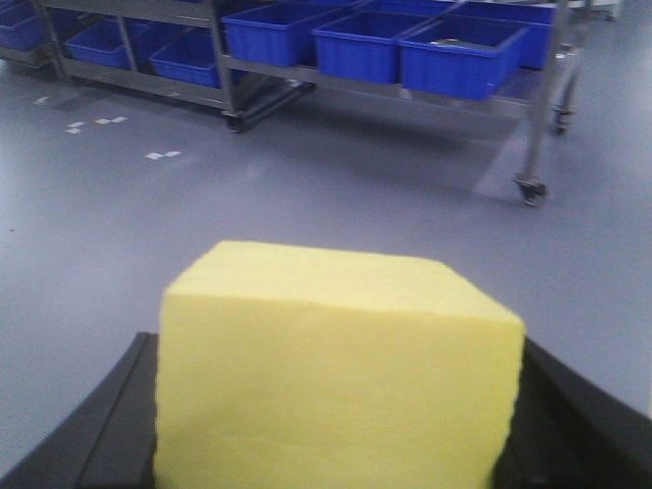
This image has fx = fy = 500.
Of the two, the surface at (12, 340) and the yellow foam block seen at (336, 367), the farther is the surface at (12, 340).
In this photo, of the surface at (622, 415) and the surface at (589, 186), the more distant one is the surface at (589, 186).
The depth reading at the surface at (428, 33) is 193.9 centimeters.
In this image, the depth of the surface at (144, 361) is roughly 10.2 centimeters.
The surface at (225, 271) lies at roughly 9.1 centimeters from the camera.
